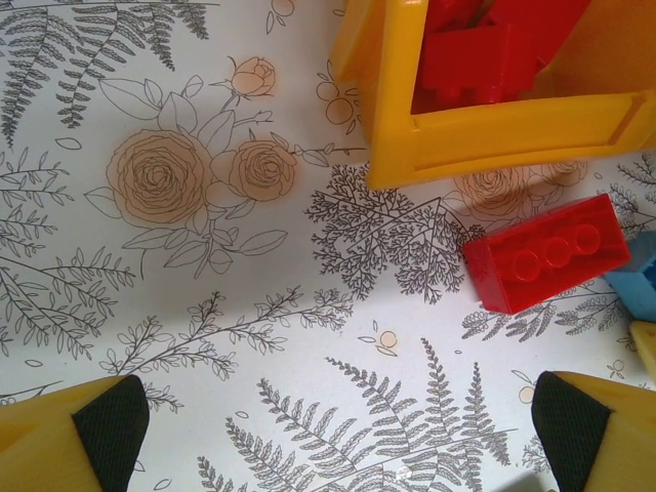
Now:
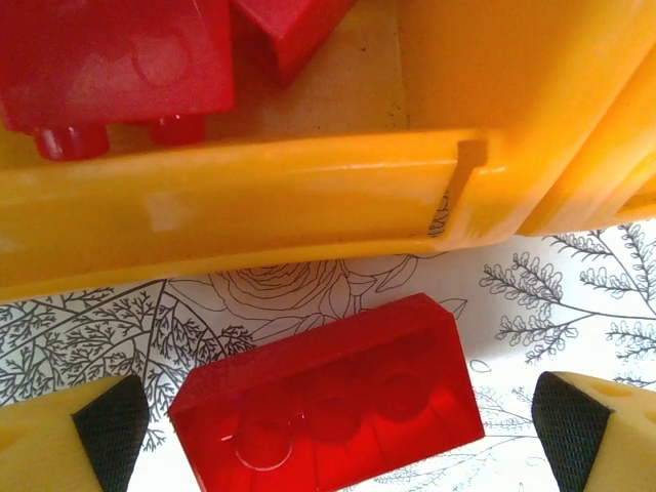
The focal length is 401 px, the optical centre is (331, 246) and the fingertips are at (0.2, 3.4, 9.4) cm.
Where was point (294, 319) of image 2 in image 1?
[506, 220]
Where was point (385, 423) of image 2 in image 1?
[579, 256]
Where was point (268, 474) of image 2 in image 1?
[529, 284]
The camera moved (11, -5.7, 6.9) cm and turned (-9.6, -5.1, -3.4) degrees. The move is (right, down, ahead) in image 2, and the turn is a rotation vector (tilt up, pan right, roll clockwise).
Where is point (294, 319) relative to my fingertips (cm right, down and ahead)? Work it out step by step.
Same point in image 1: (506, 220)
Lens distortion: small
With the camera's turn undone = (506, 220) rotated by (9.6, 5.1, 3.4) degrees = (559, 161)
Disparity in x = 559 - 294 = 265 px
Pixels from centre = 559 - 331 = 228 px
Depth = (focal length · move right - pixels from centre · move ahead) / disparity = (401 · 11 - 228 · 6.9) / 265 = (4411 - 1573.2) / 265 = 2837.8 / 265 = 10.7 cm
Right of the camera = (x - centre x) · depth / focal length = (294 - 331) · 10.7 / 401 = -1.0 cm
Down from the camera = (y - centre y) · depth / focal length = (319 - 246) · 10.7 / 401 = 1.9 cm
From the fingertips = (right, down, depth) - fingertips = (-1.0, 1.9, 10.7) - (0.2, 3.4, 9.4) = (-1.2, -1.5, 1.3) cm
If I closed now, would that point be between the fingertips? no
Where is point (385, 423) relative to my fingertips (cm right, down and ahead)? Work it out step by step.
Same point in image 1: (579, 256)
Lens distortion: small
With the camera's turn undone = (579, 256) rotated by (9.6, 5.1, 3.4) degrees = (634, 204)
Disparity in x = 634 - 385 = 249 px
Pixels from centre = 634 - 331 = 303 px
Depth = (focal length · move right - pixels from centre · move ahead) / disparity = (401 · 11 - 303 · 6.9) / 249 = (4411 - 2090.7) / 249 = 2320.3 / 249 = 9.3 cm
Right of the camera = (x - centre x) · depth / focal length = (385 - 331) · 9.3 / 401 = 1.3 cm
Down from the camera = (y - centre y) · depth / focal length = (423 - 246) · 9.3 / 401 = 4.1 cm
From the fingertips = (right, down, depth) - fingertips = (1.3, 4.1, 9.3) - (0.2, 3.4, 9.4) = (1.1, 0.7, -0.1) cm
If I closed now, would that point be between the fingertips? yes
